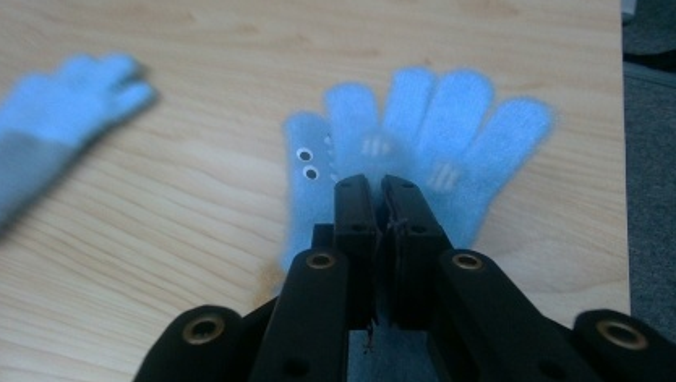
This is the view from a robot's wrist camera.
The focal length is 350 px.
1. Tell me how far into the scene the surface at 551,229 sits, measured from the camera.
It's about 6.3 in away.
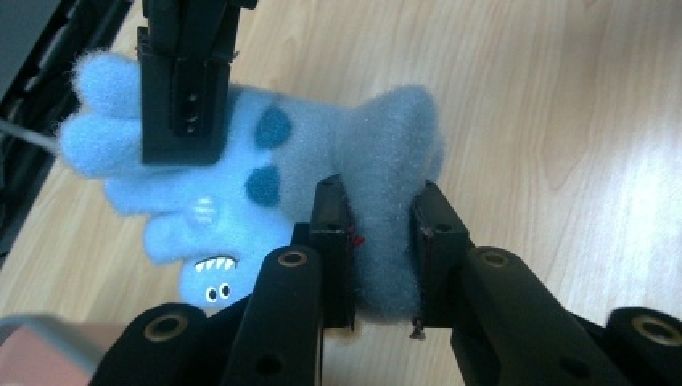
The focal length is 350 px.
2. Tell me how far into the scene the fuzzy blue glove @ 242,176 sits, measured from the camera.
It's about 4.1 in away.
